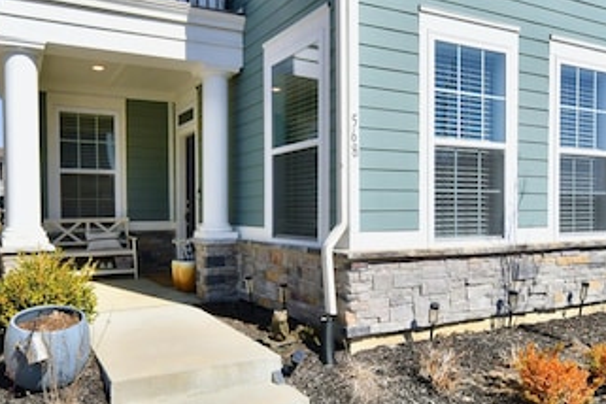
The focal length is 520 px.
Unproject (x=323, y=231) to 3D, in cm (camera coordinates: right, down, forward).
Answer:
(19, 28, 498)

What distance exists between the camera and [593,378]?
424cm

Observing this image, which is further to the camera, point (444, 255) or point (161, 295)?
point (161, 295)

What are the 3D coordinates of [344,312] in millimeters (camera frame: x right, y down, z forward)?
(360, 992, 4667)

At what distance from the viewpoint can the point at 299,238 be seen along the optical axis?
5.46 metres

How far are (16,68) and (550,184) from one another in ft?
19.6

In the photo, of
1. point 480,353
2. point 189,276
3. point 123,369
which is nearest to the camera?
point 123,369

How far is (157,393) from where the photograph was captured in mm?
3393

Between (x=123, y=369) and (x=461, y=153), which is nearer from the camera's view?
(x=123, y=369)

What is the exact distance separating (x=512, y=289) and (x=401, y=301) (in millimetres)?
1491

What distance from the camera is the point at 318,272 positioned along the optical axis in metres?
5.03

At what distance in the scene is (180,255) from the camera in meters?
7.75

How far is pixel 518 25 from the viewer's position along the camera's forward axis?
576cm

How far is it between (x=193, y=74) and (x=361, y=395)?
16.7 feet

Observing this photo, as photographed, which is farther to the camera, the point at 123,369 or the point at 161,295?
the point at 161,295

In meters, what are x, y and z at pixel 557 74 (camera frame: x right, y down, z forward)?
(2.83, -1.42, 6.04)

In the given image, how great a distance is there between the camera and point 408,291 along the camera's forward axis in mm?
4986

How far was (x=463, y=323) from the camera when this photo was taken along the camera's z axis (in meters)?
5.35

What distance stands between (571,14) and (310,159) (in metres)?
3.56

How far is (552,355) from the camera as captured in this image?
14.6 feet

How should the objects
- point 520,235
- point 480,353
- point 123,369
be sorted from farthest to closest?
point 520,235, point 480,353, point 123,369

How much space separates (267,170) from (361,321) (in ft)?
7.04

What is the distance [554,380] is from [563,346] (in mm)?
1307
